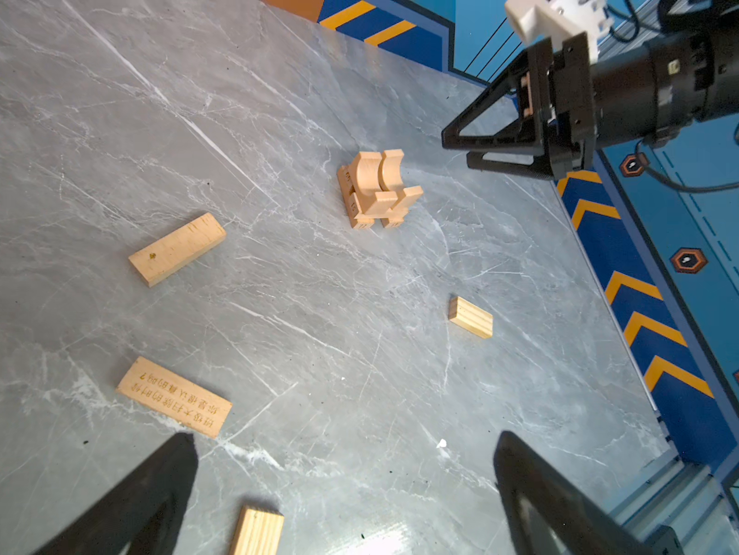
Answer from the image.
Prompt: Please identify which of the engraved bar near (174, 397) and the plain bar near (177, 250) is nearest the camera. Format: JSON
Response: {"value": "engraved bar"}

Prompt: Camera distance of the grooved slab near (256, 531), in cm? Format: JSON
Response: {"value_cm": 21.6}

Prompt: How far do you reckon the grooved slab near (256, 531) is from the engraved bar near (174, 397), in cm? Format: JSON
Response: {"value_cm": 10.5}

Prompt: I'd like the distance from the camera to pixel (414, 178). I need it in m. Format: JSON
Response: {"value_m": 0.467}

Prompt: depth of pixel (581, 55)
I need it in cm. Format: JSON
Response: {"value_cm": 21.5}

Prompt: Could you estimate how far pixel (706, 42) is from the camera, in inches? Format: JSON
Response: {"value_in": 8.1}

